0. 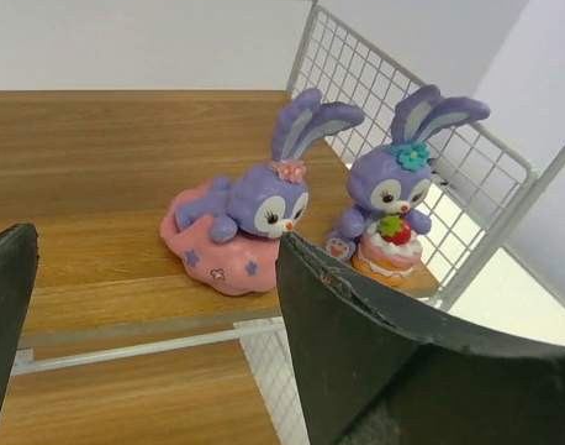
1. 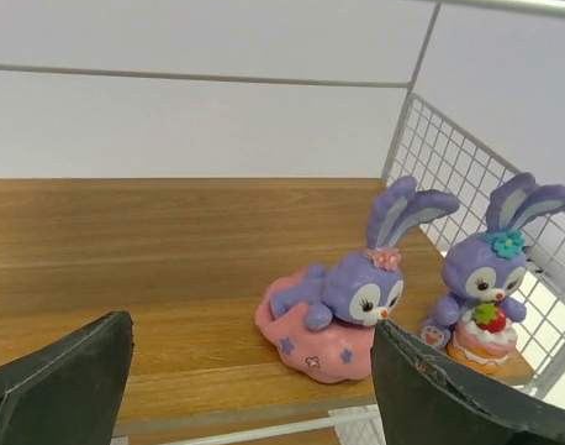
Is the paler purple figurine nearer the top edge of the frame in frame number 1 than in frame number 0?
No.
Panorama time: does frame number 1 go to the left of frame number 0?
Yes.
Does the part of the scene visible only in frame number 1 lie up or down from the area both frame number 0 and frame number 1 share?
Up.
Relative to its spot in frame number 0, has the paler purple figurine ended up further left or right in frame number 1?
Right.
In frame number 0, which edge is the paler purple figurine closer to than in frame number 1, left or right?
Left.
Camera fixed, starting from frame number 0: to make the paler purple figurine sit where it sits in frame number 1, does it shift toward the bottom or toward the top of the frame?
Toward the bottom.
